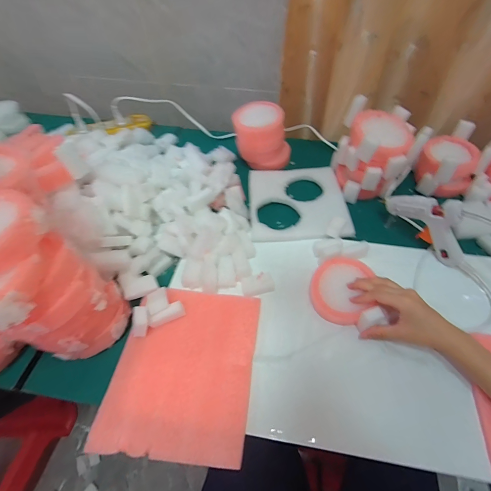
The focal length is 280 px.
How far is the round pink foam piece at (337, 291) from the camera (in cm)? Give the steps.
Opposite edges: (341, 256), (341, 325)
Actual span ≈ 10.3 cm
Apparent span = 325 - 256 = 69 px
Depth = focal length · actual span / apparent span = 280 · 10.3 / 69 = 41.8 cm
